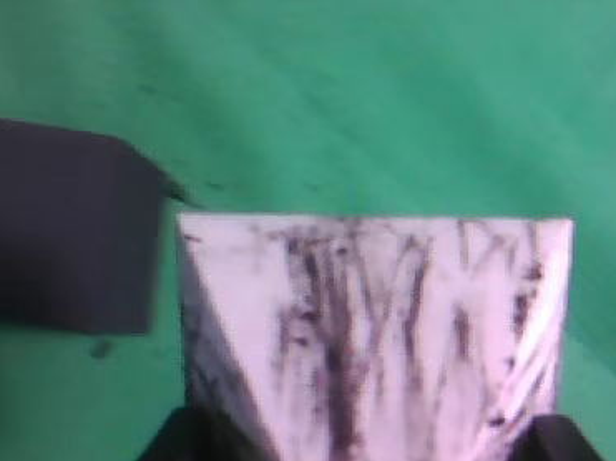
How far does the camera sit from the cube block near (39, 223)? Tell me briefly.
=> The camera is 22.9 centimetres from the cube block near (39, 223).
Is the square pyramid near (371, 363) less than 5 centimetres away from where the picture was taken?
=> Nope
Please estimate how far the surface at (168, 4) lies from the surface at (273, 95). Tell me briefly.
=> My estimate is 5.2 centimetres.
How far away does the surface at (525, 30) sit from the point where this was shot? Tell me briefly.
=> Roughly 31.1 centimetres from the viewpoint.
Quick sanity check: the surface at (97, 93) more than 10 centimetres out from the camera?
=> Yep
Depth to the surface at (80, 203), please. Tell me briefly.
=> Looks like 22.9 centimetres.
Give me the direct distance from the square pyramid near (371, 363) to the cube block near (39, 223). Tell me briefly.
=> That's roughly 15.2 centimetres.
